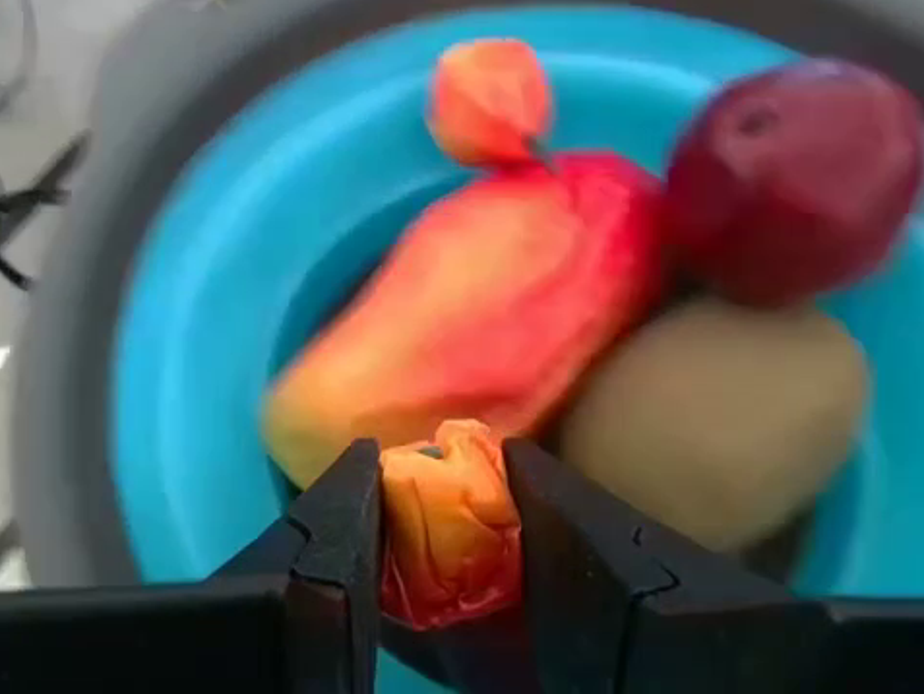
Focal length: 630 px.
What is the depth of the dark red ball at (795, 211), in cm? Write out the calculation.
Real size ≈ 4.4 cm
Edges: (795, 63), (795, 301)
Size in the image = 301 - 63 = 238 px
Depth = focal length × real size / size in the image = 630 × 4.4 / 238 = 11.6 cm
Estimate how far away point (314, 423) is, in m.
0.132
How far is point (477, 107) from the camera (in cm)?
14.4
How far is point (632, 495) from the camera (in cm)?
12.6
